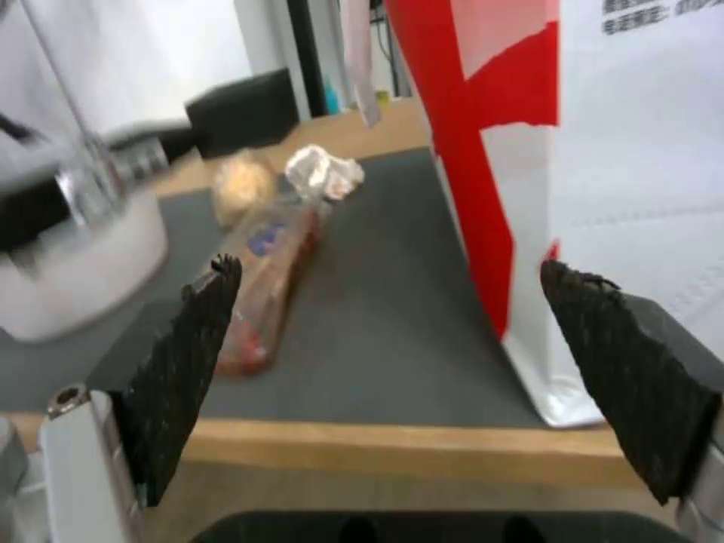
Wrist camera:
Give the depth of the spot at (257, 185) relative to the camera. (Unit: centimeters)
I'd say 49.9 cm.
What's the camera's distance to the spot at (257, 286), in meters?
Its depth is about 0.339 m.
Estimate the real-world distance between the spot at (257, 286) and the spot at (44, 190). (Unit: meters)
Around 0.162 m, point to point.
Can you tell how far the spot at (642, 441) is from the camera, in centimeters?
Somewhere near 8.4 cm.
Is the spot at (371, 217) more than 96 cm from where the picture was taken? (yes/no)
no
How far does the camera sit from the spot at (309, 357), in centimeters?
Roughly 31.9 cm.
